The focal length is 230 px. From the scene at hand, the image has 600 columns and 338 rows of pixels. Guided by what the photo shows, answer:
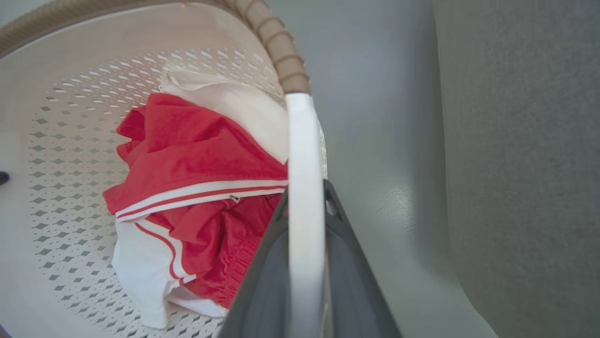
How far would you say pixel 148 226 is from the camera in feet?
0.619

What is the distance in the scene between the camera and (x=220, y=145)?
174mm

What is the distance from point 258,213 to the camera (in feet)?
0.591

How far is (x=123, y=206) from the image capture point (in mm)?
174

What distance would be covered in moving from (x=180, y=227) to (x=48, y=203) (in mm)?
149

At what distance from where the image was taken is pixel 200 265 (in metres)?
0.175

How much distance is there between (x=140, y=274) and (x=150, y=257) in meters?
0.017

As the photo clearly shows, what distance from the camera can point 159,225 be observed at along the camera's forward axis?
18.7 cm

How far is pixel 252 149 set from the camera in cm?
18.2

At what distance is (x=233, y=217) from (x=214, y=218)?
1.4 cm

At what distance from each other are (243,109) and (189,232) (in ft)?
0.335

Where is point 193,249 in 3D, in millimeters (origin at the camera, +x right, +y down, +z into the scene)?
(-84, 64, 179)

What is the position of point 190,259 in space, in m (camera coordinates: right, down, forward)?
(-0.086, 0.072, 0.177)

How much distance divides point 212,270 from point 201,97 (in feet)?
0.445

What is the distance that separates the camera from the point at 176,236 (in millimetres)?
173

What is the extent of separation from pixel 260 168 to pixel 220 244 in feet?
0.224

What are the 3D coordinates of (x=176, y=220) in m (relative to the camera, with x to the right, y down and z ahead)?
(-0.095, 0.041, 0.175)

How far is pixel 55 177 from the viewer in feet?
0.674
